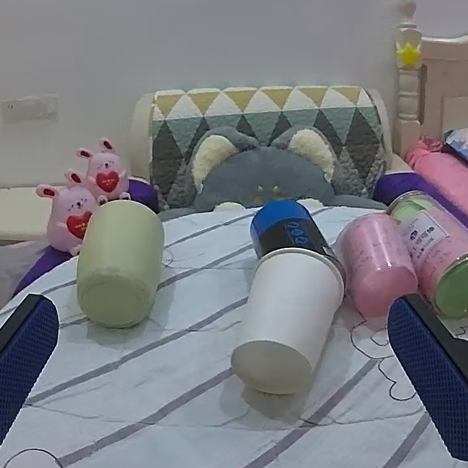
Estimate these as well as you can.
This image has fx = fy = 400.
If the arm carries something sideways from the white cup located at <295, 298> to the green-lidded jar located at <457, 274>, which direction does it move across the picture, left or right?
Right
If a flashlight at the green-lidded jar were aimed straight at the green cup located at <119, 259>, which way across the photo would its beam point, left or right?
Left
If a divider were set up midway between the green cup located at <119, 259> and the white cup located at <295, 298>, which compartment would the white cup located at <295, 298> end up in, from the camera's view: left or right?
Right
